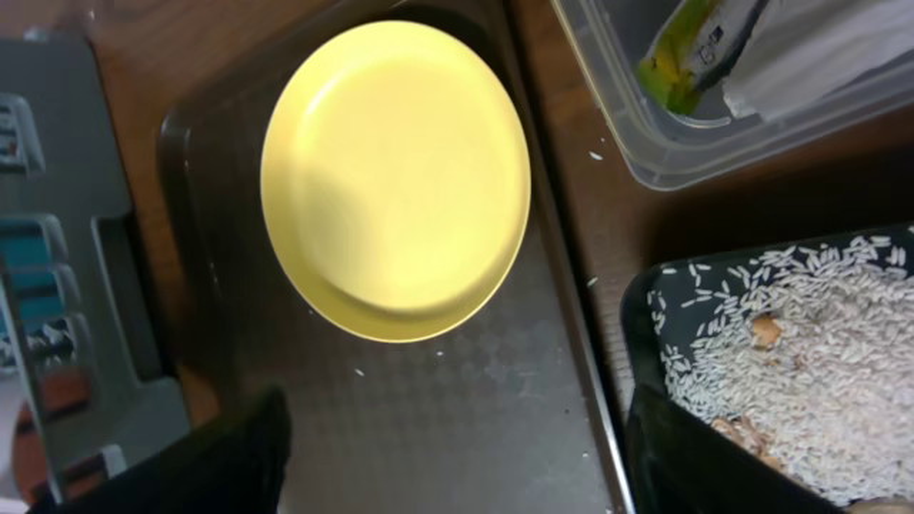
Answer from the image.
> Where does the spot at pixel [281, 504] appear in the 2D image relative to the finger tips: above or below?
below
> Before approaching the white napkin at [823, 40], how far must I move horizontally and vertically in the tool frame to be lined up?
5.0 inches to the right, 2.9 inches up
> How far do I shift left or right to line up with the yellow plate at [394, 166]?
1.4 inches to the left
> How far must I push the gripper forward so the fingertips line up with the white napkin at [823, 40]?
around 4.1 inches
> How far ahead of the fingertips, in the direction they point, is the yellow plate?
around 8.2 inches
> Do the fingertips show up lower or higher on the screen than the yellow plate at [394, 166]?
lower
